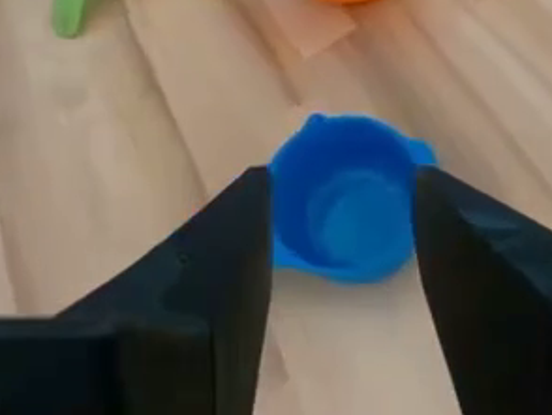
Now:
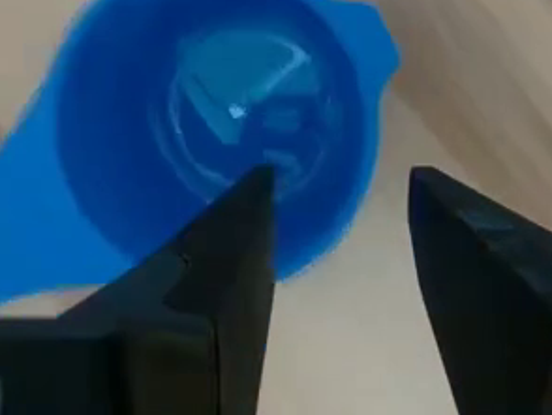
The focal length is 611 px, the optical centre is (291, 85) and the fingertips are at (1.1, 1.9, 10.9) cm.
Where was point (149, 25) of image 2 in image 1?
[321, 156]
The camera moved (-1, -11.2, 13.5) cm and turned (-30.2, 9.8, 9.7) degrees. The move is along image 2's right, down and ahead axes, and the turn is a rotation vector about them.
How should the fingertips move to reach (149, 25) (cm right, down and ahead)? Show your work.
Match in image 1: (321, 156)
Lens distortion: small
Without the rotation = (321, 156) rotated by (30.2, -9.8, -9.7) degrees = (195, -179)
Shift in y = -179 - 25 = -204 px
Pixels from centre = -179 - 85 = -264 px
Depth = (focal length * move down - pixels from centre * move ahead) / shift = (611 * (-11.2) - (-264) * 13.5) / (-204) = (-6843.2 - (-3564)) / (-204) = -3279.2 / (-204) = 16.1 cm
Right of the camera = (x - centre x) * depth / focal length = (149 - 291) * 16.1 / 611 = -3.7 cm
Down from the camera = (y - centre y) * depth / focal length = (25 - 85) * 16.1 / 611 = -1.6 cm
From the fingertips = (right, down, depth) - fingertips = (-3.7, -1.6, 16.1) - (1.1, 1.9, 10.9) = (-4.8, -3.5, 5.2) cm
Is that point where the fingertips would close? no
